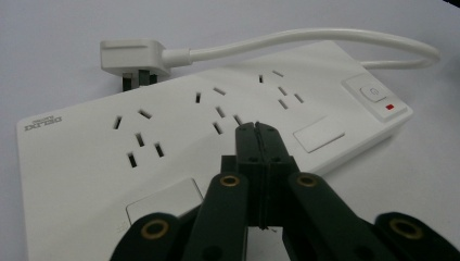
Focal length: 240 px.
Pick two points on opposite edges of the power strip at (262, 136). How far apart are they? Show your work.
Physical span ≈ 21.0 cm
Endpoints: (24, 200), (401, 100)
Span in the image = √((401 − 24)² + (200 − 100)²) = 390 px
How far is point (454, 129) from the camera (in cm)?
18.5
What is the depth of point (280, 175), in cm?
7.8
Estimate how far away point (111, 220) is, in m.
0.09
